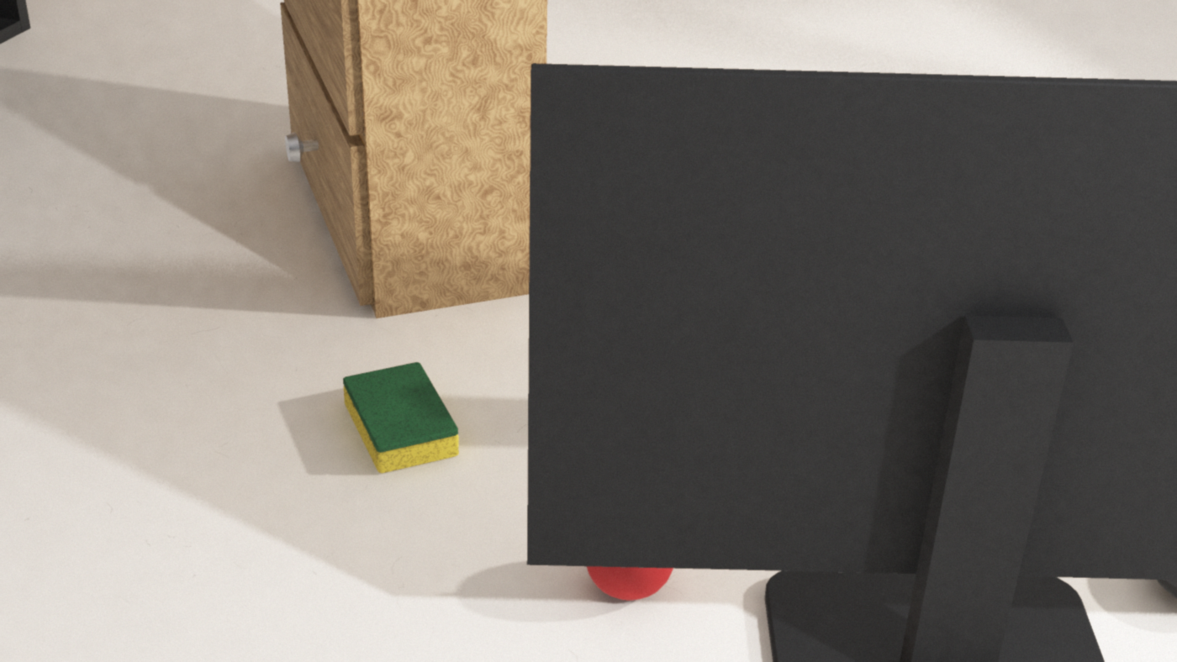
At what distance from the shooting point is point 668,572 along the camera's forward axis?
1.07 meters

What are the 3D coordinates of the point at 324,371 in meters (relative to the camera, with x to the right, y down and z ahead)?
(-0.220, 0.034, 1.308)

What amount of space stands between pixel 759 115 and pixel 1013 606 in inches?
17.59

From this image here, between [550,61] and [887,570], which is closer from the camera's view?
[887,570]

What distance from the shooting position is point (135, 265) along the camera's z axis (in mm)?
1441

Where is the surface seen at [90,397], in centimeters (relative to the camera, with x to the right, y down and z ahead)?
(-40.2, 5.4, 126.8)

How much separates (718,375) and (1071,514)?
0.802 feet

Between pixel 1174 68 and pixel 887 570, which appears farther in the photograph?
pixel 1174 68

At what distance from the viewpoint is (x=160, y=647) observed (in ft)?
3.40

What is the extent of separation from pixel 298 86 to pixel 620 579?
687mm

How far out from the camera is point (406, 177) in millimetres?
1313

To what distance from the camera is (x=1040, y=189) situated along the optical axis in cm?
84.2

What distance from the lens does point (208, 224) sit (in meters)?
1.51

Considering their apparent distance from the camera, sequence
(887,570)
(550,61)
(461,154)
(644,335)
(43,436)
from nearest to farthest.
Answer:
(644,335) → (887,570) → (43,436) → (461,154) → (550,61)

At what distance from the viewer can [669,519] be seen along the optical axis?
38.14 inches

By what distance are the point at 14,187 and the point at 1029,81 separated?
1.09m

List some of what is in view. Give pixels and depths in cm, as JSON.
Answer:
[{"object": "sponge", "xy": [400, 417], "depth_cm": 121.3}]

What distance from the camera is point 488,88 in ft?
4.25
